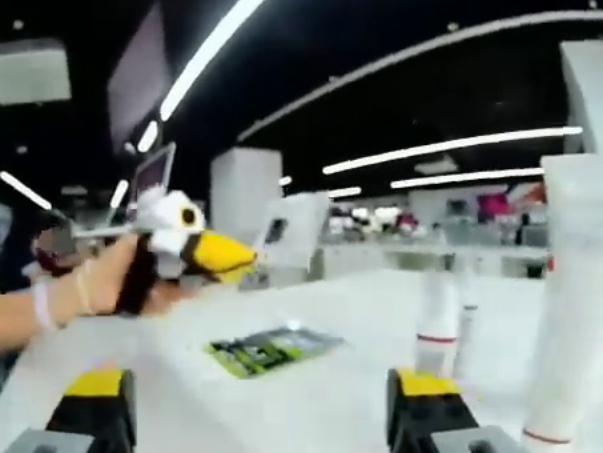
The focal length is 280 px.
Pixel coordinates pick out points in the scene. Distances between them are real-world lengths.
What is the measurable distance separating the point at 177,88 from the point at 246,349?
10.370 feet

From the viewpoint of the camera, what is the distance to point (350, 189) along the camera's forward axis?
5733 mm

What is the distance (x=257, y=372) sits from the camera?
27.0 cm

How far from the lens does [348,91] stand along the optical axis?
3490 mm

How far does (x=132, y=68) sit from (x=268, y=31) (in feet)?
7.023

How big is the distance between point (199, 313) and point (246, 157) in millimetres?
4508

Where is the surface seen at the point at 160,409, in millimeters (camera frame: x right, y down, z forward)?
(-117, 156, 182)

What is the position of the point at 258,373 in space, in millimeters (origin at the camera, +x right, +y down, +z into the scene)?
(-42, 155, 267)

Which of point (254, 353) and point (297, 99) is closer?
point (254, 353)

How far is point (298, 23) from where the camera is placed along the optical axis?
7.243 feet

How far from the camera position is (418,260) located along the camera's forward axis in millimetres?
2826

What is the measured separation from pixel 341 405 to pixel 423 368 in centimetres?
9.5

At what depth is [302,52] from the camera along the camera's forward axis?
268.4cm

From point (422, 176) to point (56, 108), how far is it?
19.578 ft

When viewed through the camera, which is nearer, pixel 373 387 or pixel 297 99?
pixel 373 387

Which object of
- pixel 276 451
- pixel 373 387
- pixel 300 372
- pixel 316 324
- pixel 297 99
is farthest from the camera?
pixel 297 99

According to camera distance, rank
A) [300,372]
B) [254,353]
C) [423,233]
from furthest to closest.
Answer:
1. [423,233]
2. [254,353]
3. [300,372]

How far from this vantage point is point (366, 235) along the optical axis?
16.419 feet

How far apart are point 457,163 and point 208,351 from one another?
18.158 feet

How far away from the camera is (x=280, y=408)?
0.206 m

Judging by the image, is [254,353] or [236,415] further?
[254,353]

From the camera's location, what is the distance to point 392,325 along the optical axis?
42.5 centimetres

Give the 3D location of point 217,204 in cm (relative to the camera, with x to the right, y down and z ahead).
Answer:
(-146.4, -40.1, 482.2)
